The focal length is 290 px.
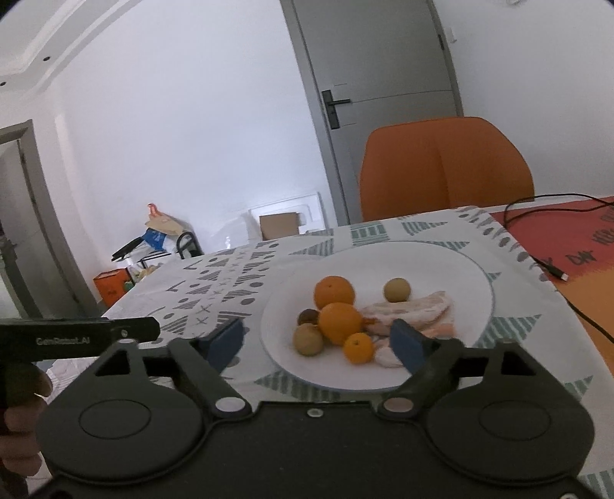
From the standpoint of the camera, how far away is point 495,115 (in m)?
1.04

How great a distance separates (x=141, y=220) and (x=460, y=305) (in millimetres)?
2275

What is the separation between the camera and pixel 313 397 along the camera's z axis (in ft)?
0.67

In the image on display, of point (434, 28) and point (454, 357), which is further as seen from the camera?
point (434, 28)

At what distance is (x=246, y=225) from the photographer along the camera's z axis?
1680 millimetres

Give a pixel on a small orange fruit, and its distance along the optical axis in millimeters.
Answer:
(358, 348), 213 millimeters

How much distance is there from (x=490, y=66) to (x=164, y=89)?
190.1 centimetres

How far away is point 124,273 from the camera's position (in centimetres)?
196.9

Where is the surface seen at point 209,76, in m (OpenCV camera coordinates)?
(-0.661, -1.100, 1.441)

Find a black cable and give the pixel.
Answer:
(553, 268)

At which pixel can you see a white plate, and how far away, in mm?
(461,268), 250 mm

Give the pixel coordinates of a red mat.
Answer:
(576, 245)

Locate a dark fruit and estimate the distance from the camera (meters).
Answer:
(308, 318), 0.259 meters

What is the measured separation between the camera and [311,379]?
18.2 centimetres

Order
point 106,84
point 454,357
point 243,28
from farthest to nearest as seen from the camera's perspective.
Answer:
1. point 106,84
2. point 243,28
3. point 454,357

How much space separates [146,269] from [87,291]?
94.2cm

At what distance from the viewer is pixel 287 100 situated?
1.48 meters

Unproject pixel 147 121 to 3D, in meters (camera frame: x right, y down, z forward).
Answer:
(-1.173, -0.919, 1.587)

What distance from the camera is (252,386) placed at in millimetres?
226

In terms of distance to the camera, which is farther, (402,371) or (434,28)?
(434,28)

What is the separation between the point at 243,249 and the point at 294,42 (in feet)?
4.70

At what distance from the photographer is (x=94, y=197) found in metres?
1.88
